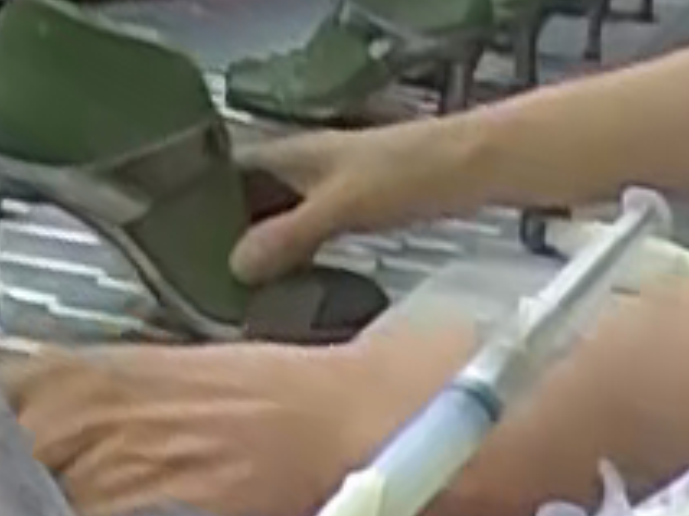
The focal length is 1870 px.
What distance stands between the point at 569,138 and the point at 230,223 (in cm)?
18.8

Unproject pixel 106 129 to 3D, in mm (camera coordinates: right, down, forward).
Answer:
(-122, -66, 958)

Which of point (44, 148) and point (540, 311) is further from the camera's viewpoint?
point (44, 148)

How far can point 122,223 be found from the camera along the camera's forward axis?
93.7 centimetres

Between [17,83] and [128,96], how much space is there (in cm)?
7.1

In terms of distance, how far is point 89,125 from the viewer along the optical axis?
96.3cm

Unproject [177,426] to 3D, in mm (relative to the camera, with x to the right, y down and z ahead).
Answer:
(-47, 47, 523)

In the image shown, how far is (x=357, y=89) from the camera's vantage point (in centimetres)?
163.9

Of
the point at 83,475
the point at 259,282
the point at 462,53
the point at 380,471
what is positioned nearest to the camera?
the point at 380,471

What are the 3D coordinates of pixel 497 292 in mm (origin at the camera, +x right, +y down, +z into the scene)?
(73, 16, 883)

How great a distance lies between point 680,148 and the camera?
1.011 metres

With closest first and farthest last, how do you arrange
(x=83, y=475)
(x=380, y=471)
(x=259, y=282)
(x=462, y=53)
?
(x=380, y=471) → (x=83, y=475) → (x=259, y=282) → (x=462, y=53)

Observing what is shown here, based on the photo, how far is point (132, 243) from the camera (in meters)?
0.934

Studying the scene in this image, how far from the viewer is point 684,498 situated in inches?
12.36

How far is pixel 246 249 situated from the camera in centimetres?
90.4

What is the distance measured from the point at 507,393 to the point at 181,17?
214.4 centimetres

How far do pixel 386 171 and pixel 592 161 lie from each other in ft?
0.433

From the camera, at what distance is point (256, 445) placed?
0.524 metres

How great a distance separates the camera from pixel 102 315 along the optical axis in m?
0.957

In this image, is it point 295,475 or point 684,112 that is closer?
point 295,475

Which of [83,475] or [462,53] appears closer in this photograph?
[83,475]

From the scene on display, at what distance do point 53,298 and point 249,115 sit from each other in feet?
2.564

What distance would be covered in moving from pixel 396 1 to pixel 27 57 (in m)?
0.811
